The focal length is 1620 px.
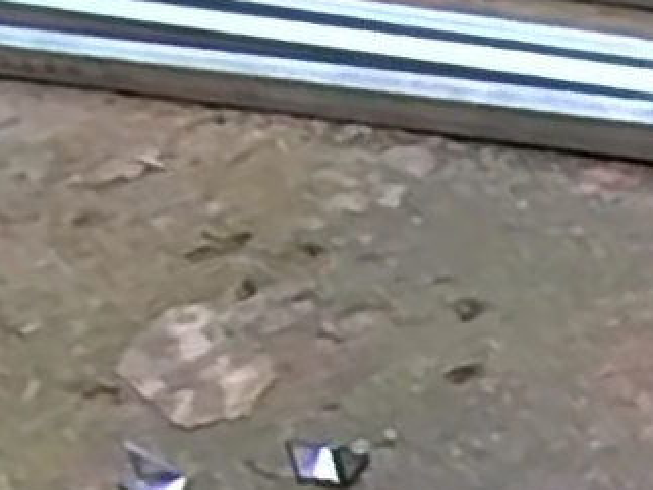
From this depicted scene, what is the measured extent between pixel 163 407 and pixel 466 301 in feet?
0.402

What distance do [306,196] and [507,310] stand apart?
12.8 centimetres

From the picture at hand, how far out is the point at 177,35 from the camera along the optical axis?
32.84 inches

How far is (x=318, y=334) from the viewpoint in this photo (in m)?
0.618

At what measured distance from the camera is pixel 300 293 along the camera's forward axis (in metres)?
0.646

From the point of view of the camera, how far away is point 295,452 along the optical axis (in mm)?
547

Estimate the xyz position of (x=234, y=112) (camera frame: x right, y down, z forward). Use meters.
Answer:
(-0.043, -0.063, 0.784)

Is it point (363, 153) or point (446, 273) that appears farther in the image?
point (363, 153)

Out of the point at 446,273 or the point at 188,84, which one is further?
the point at 188,84

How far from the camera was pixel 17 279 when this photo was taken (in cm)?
67.8

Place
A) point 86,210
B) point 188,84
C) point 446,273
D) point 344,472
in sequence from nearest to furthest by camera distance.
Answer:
point 344,472, point 446,273, point 86,210, point 188,84

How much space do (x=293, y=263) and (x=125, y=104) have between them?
178 mm

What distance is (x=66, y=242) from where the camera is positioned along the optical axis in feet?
2.303

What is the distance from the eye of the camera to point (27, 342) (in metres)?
0.637

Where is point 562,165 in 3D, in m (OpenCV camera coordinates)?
(0.102, -0.035, 0.700)

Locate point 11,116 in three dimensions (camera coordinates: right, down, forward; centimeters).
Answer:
(-15.3, -6.3, 81.4)

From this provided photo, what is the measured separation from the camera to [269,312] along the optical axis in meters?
0.635

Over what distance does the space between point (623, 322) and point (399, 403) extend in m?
0.091

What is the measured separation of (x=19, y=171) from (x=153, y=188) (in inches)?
2.78

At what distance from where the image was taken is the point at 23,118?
81.1cm

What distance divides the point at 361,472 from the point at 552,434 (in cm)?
6.6

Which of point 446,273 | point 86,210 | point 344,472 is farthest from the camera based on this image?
point 86,210

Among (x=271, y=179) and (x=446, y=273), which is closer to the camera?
(x=446, y=273)
